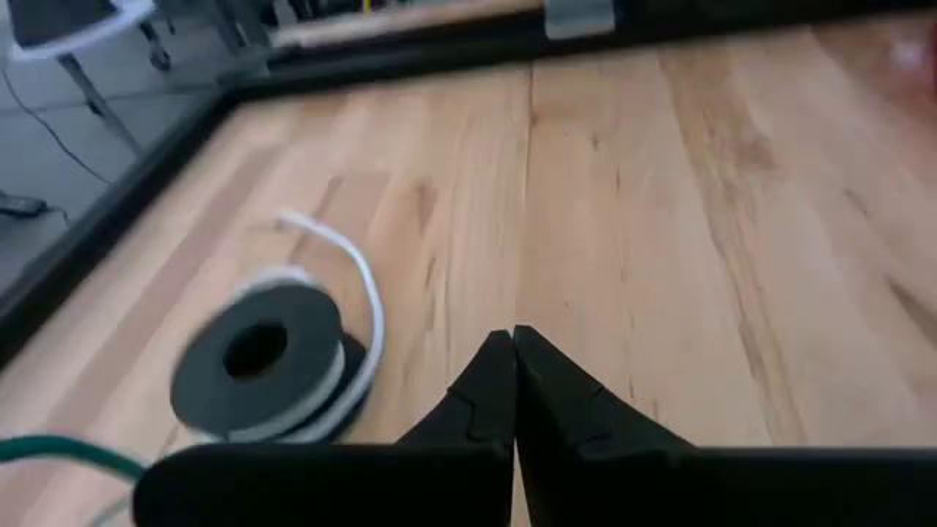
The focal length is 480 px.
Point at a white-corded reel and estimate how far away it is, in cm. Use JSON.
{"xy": [264, 359], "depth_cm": 18.5}
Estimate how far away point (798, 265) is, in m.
0.20
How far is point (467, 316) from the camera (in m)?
0.21
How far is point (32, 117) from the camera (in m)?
2.80
